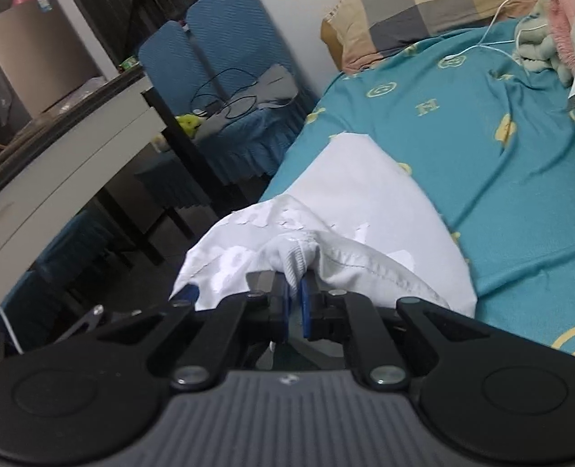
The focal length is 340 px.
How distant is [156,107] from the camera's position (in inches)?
33.26

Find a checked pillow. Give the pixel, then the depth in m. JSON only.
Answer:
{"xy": [430, 4], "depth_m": 0.732}

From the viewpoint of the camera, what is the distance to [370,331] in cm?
7.5

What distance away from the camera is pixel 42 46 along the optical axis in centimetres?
137.1

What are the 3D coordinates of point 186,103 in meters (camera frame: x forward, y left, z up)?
(1.448, 0.479, 0.599)

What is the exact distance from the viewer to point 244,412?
0.050 metres

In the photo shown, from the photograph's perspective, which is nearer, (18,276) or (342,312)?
(342,312)

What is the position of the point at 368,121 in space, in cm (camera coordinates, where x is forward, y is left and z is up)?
(62.3, -16.0, 21.7)

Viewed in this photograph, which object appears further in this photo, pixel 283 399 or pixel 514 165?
pixel 514 165

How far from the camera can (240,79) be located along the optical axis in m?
1.367

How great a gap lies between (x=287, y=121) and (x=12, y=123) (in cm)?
186.0

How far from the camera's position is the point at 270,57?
50.09 inches

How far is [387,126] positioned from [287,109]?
624 millimetres

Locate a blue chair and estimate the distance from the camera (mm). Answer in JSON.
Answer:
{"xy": [217, 54], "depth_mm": 1325}

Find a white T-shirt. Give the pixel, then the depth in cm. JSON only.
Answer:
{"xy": [358, 207], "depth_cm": 40.1}

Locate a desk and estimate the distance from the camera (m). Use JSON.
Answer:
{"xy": [36, 171], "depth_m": 0.575}

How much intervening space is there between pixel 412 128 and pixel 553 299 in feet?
1.281

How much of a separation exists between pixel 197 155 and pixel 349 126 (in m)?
0.497

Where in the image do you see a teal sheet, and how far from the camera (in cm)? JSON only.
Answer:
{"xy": [511, 189], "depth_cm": 31.9}

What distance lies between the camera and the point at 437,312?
83 millimetres

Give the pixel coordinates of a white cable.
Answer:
[507, 40]

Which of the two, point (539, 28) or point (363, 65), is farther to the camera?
point (363, 65)

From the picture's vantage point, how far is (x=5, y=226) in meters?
0.514
